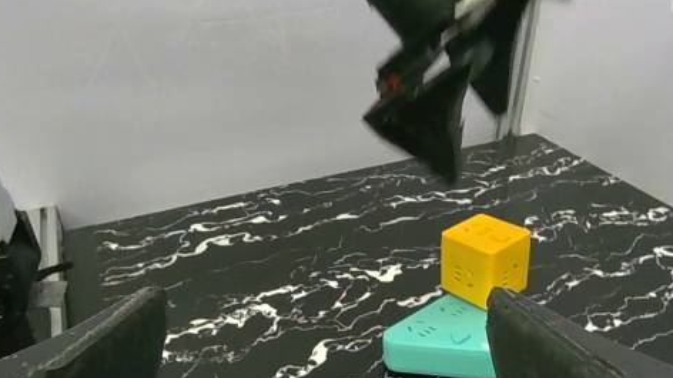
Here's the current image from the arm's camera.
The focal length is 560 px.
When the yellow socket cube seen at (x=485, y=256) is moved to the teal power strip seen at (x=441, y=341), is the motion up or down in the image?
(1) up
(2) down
2
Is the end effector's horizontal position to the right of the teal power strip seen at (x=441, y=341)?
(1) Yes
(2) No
2
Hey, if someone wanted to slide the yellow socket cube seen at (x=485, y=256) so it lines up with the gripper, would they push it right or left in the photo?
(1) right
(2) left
2
